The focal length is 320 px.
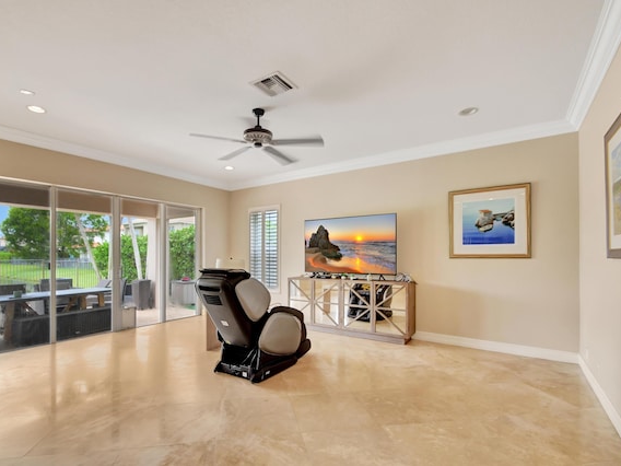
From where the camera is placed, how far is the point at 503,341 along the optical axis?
13.5ft

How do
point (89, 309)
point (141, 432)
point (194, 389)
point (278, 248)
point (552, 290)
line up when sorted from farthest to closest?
point (278, 248), point (89, 309), point (552, 290), point (194, 389), point (141, 432)

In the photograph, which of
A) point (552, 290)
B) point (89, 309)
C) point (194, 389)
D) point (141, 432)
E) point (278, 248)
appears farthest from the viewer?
point (278, 248)

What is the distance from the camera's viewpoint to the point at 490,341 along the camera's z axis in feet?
13.7

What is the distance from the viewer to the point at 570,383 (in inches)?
125

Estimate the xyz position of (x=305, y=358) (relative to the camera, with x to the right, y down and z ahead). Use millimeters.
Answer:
(-65, 1497, 3829)

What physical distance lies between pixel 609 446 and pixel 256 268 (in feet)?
17.7

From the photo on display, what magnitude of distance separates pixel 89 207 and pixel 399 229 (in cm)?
475

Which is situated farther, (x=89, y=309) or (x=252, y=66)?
(x=89, y=309)

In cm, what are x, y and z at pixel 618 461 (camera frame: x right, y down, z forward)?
(187, 139, 204)

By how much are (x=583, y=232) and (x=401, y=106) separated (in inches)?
91.3

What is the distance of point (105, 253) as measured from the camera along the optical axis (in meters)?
4.93

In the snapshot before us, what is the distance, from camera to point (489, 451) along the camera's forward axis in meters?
2.11

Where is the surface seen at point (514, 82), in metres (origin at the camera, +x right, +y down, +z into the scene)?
(1.83, -1.35, 2.97)

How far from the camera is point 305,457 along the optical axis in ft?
6.54

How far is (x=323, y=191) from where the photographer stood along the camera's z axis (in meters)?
5.69

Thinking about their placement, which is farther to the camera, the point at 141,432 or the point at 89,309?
the point at 89,309

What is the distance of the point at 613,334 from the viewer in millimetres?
2493

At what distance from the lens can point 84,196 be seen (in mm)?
4726

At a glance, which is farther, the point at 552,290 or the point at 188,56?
the point at 552,290

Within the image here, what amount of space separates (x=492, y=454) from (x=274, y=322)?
202cm

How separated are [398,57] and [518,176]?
8.23ft

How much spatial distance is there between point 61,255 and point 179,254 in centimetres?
195
